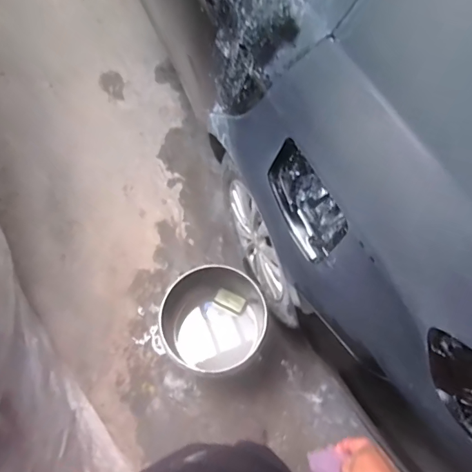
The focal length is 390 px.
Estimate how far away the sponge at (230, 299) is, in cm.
128.2
